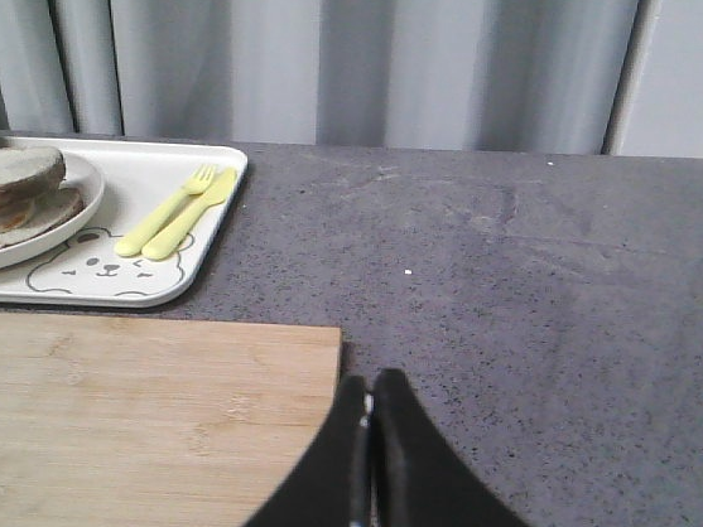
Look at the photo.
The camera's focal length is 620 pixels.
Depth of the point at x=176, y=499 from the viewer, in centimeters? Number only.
30

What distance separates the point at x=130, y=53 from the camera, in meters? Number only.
0.67

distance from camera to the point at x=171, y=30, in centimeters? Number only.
67

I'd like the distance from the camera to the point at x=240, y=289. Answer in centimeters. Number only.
47

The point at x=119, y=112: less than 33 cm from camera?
no

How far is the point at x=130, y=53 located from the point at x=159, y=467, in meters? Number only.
0.50

